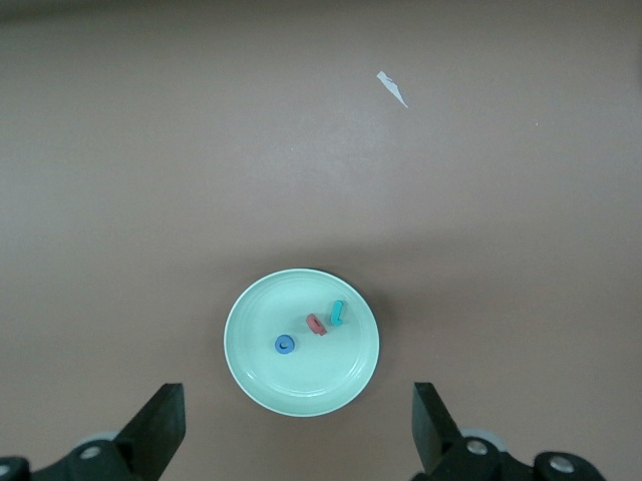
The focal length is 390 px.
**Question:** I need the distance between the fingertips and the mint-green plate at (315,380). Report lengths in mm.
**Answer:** 373 mm

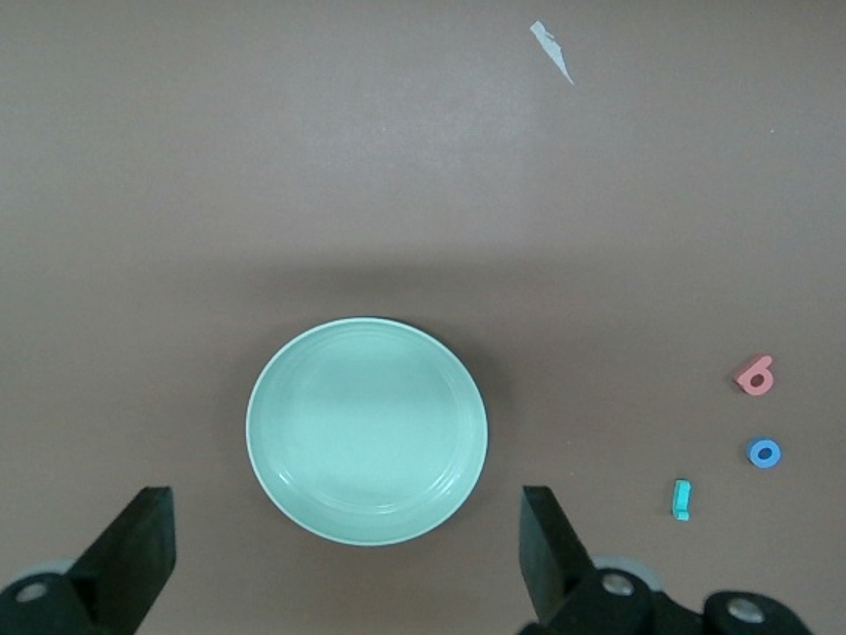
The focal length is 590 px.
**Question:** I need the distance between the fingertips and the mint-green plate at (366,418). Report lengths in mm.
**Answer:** 340 mm

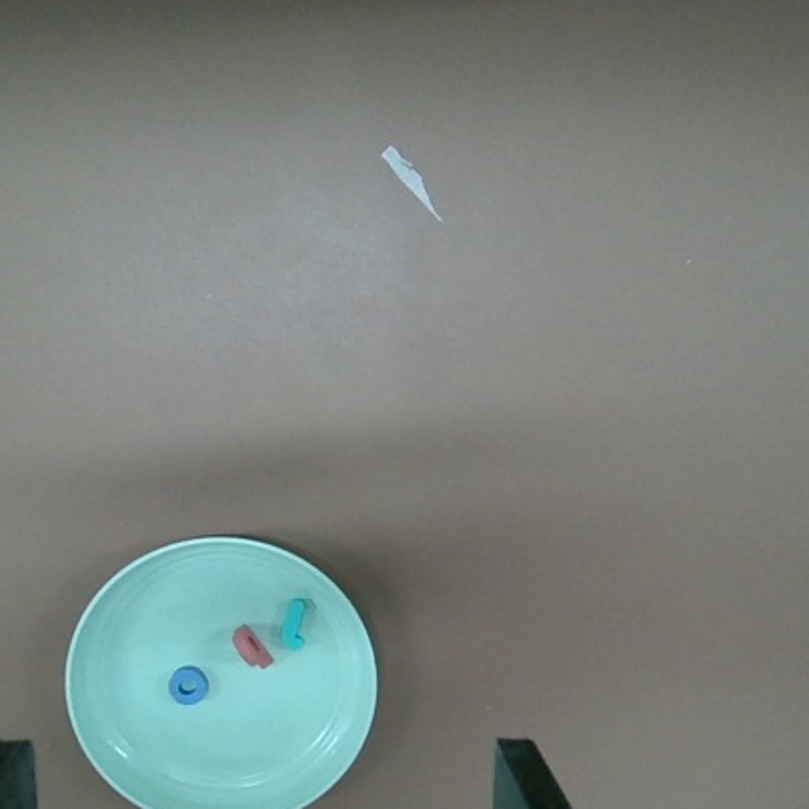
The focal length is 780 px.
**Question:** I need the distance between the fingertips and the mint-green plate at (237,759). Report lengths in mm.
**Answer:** 385 mm

